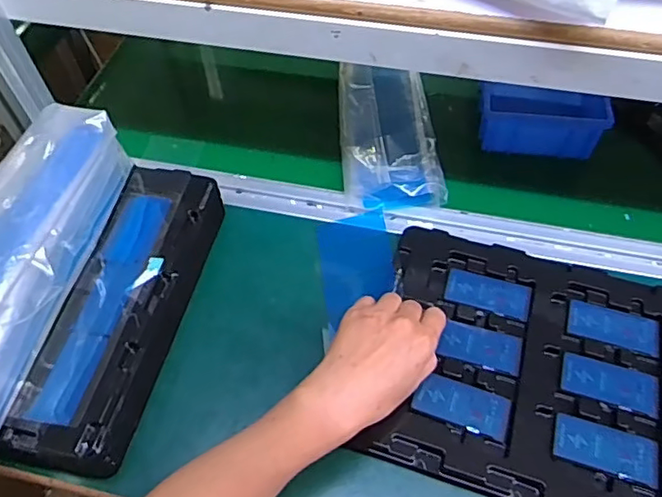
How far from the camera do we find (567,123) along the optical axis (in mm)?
594

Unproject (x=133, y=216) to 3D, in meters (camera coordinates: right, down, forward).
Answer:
(-0.199, -0.032, 0.578)

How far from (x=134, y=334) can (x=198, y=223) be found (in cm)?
12.8

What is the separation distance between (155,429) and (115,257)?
169mm

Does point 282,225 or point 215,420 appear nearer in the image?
point 215,420

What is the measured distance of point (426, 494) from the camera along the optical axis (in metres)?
0.450

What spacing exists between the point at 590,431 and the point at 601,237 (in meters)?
0.213

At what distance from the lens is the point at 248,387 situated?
0.497 meters

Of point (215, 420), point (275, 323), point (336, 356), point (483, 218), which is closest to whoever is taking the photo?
point (336, 356)

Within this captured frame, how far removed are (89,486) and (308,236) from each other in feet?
0.956

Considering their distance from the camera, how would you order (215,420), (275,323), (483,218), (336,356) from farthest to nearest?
1. (483,218)
2. (275,323)
3. (215,420)
4. (336,356)

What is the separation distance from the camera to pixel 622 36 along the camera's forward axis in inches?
15.86

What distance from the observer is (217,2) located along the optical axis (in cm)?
46.1

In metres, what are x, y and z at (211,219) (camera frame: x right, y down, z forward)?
(-0.121, -0.030, 0.580)

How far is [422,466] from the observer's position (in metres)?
0.447

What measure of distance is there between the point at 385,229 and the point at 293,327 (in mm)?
135

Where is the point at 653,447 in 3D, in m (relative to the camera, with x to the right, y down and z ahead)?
(0.248, 0.152, 0.440)

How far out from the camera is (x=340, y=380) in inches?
16.12

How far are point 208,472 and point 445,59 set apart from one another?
35.8 cm

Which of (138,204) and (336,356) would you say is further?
(138,204)

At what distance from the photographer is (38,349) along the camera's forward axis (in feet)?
1.521

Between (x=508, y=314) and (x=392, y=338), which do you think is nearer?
(x=392, y=338)

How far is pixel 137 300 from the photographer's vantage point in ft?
1.604
